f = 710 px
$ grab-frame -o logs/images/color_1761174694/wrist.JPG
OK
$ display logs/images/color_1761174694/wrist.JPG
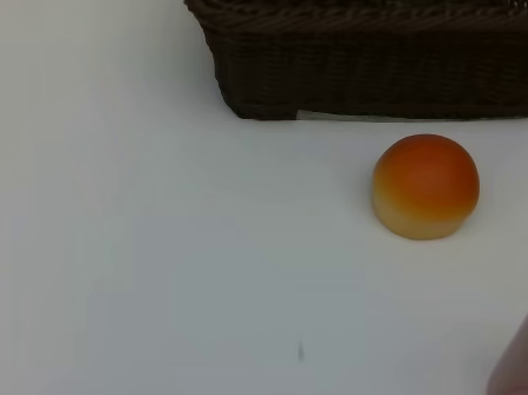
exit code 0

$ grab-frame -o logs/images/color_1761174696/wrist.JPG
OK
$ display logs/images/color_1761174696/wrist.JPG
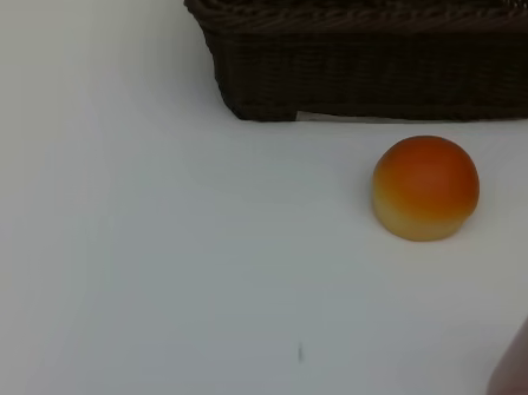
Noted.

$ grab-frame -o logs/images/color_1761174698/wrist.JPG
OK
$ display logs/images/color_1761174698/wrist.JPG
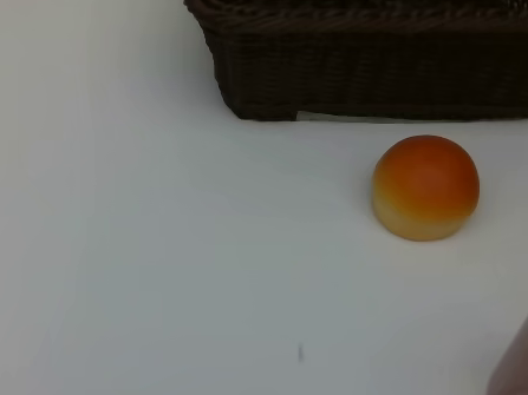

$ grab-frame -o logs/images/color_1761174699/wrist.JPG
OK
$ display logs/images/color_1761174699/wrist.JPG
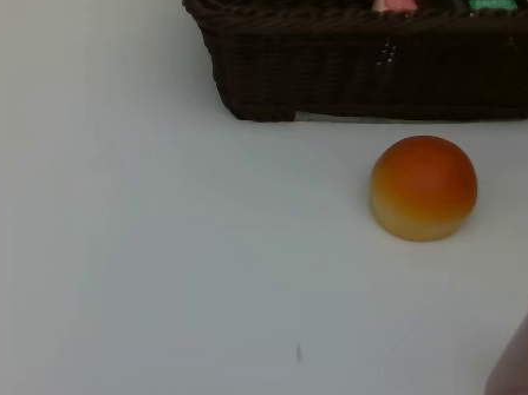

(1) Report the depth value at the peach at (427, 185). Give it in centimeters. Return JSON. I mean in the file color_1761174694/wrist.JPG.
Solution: {"answer_cm": 44.0}
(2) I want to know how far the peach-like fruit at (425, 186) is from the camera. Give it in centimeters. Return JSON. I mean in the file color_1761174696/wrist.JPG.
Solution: {"answer_cm": 44.0}
